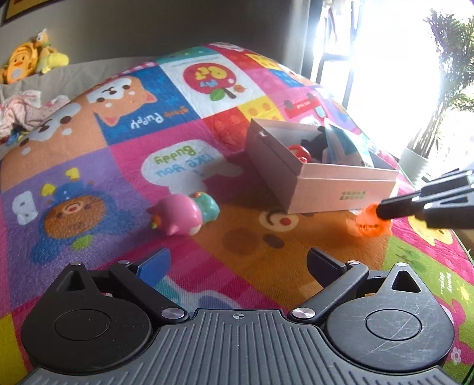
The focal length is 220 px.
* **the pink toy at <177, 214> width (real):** 1.9 in
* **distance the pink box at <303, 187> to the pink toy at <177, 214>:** 5.7 in
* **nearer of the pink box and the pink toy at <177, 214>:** the pink toy
